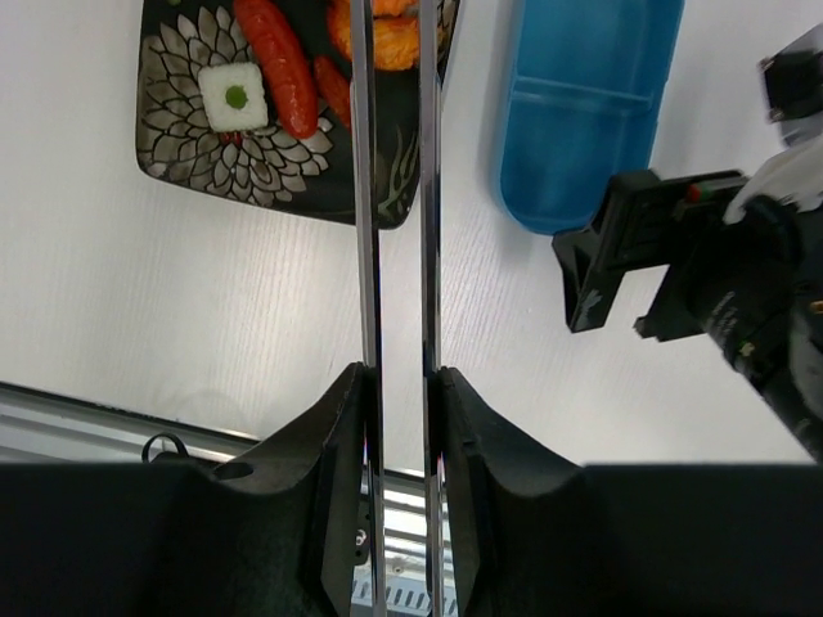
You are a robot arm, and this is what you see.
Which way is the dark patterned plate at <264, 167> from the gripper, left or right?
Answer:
left
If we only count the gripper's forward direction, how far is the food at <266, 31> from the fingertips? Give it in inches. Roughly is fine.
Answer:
around 10 inches
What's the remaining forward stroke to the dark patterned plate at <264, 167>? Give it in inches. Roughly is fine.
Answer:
around 9 inches
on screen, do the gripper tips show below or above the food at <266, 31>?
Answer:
below
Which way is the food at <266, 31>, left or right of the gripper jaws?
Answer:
left
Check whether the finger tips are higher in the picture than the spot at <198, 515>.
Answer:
yes
